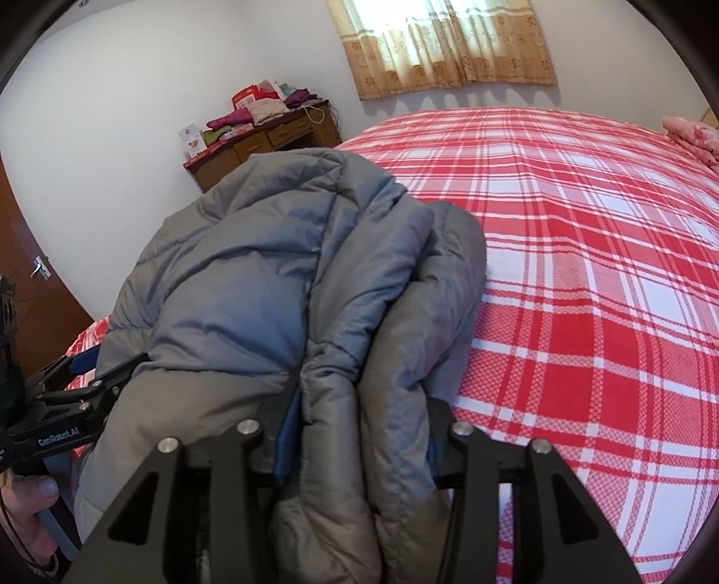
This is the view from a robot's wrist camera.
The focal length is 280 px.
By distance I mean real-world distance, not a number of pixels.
<question>So how far is the spot at pixel [566, 213] from the spot at pixel [382, 454]? Reply in plain English.</question>
<answer>They're about 28.3 centimeters apart.</answer>
<question>The spot at pixel [449, 265] vs the spot at pixel [382, 454]: how much deeper into the scene is the first? Reply in plain English.</question>
<answer>Close to 4.6 centimeters.</answer>
<question>Which of these is closer to the viewer: the spot at pixel [348, 286] or the spot at pixel [566, 213]? Reply in plain English.</question>
<answer>The spot at pixel [348, 286] sits closer.</answer>
